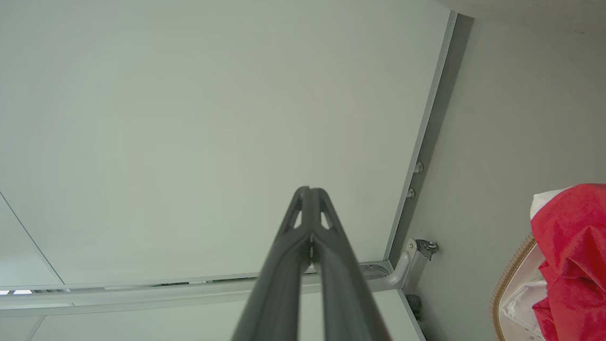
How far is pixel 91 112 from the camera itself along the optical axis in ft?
1.738

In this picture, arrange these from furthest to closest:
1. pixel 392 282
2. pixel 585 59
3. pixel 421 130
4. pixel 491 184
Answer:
1. pixel 392 282
2. pixel 421 130
3. pixel 491 184
4. pixel 585 59

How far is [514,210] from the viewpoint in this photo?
0.497 meters

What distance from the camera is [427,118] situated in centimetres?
68.9

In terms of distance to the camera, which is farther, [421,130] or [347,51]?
[421,130]

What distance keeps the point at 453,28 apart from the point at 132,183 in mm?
840

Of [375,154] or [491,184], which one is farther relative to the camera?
[375,154]

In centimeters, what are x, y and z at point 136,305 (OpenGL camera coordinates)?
(-49.3, -40.0, -75.1)

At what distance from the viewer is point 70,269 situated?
0.722 metres

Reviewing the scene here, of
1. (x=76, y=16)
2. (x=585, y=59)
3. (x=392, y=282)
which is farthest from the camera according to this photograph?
(x=392, y=282)

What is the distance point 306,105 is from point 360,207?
0.374 m

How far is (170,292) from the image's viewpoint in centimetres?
78.1

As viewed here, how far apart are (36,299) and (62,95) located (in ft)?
2.085

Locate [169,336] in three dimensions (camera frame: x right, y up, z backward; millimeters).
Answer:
(-362, -453, -688)

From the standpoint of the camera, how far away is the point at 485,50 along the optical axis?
1.836 ft

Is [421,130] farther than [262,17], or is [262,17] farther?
[421,130]

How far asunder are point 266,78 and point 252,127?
0.117 m

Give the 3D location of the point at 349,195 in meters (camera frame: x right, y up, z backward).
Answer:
(0.141, -0.075, -0.790)

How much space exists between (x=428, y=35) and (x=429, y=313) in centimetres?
79.1

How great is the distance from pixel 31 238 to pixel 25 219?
0.062 m

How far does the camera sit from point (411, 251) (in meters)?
0.792

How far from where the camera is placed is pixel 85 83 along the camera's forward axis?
0.501 meters

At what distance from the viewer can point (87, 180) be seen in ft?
1.987
